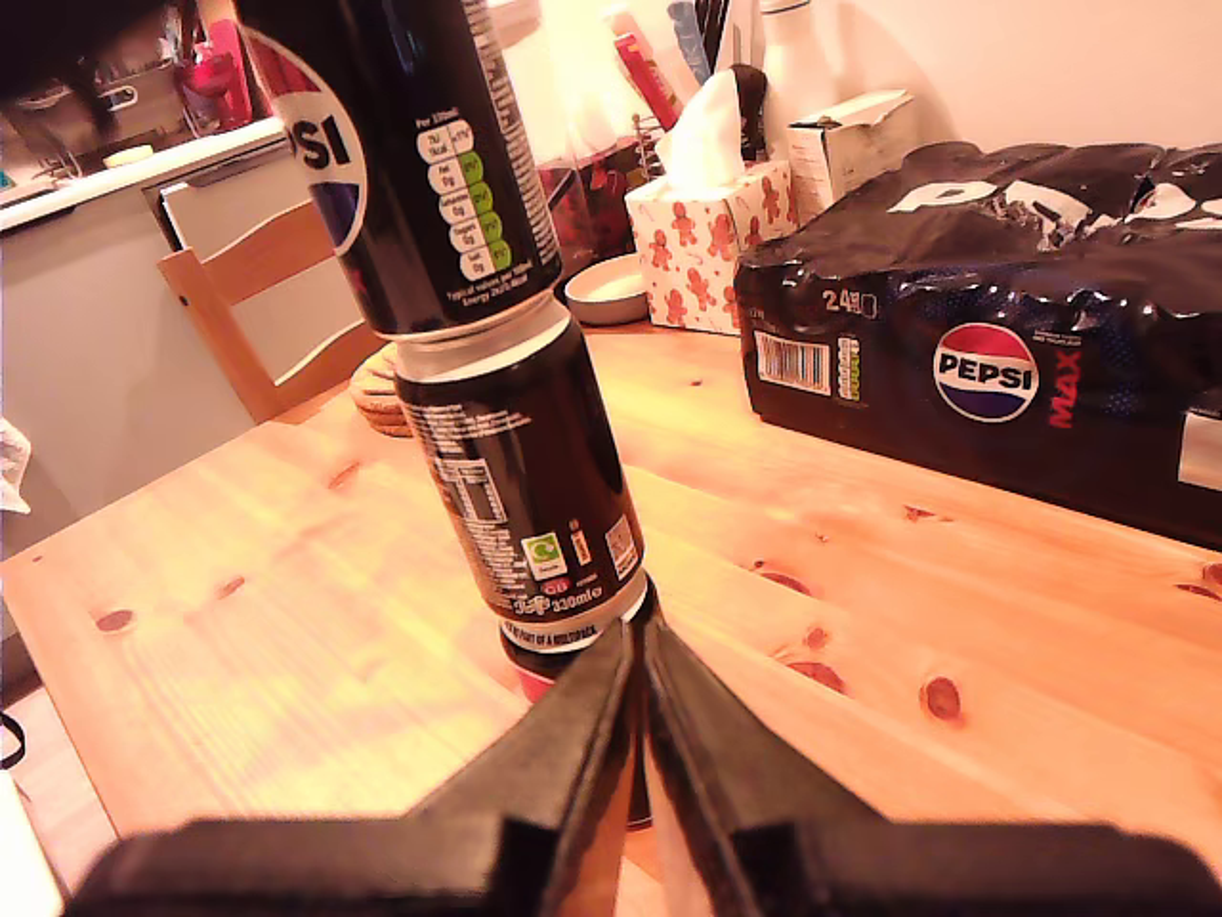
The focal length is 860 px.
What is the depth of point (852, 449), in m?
0.565
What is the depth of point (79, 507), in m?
1.588
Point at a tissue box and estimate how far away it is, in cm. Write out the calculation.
Location: (690, 237)
Edges: (710, 196), (730, 334)
Size in pixels = √((730 − 710)² + (334 − 196)²) = 139 px
Physical size ≈ 11.9 cm
Distance from the camera = focal length × physical size / size in pixels = 860 × 11.9 / 139 = 73.6 cm
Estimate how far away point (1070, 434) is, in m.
0.442
